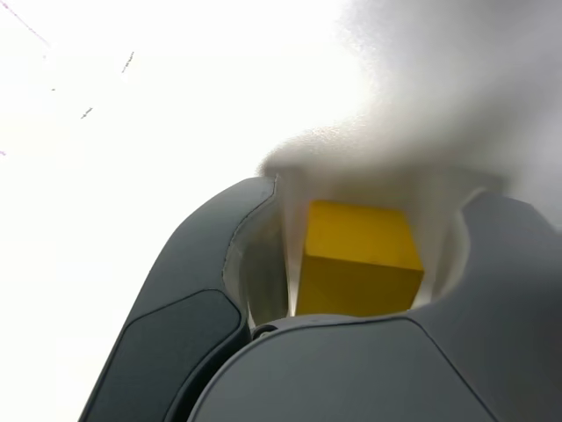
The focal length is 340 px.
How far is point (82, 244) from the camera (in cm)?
18.2
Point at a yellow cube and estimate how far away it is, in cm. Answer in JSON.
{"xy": [362, 270], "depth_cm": 11.5}
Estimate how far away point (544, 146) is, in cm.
12.4
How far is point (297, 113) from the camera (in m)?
0.132
